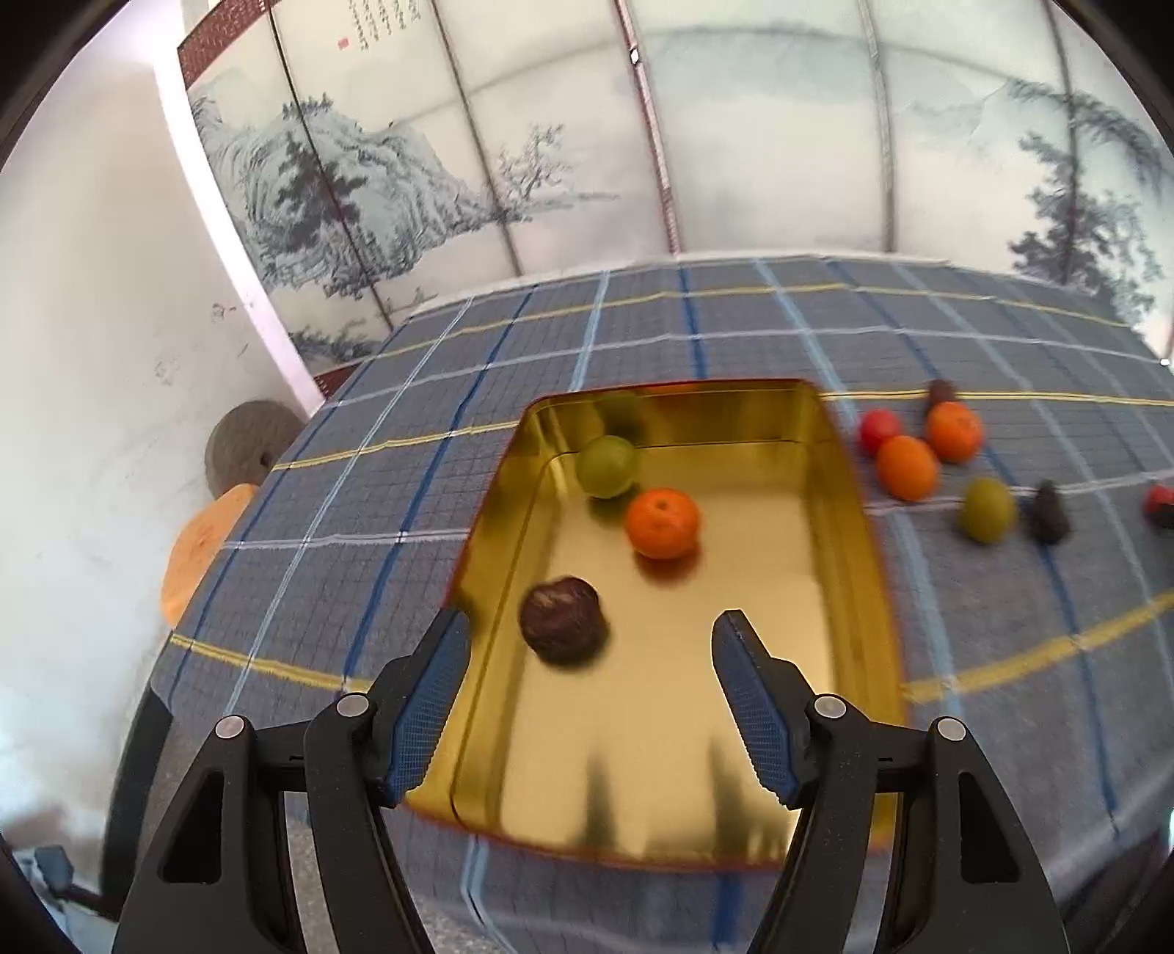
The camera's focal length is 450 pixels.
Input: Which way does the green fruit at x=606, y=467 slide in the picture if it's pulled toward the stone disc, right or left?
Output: left
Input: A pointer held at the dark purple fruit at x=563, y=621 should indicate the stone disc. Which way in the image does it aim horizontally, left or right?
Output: left
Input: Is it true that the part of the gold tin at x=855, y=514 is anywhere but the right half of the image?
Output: no
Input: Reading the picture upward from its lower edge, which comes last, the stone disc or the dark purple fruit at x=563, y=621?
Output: the stone disc
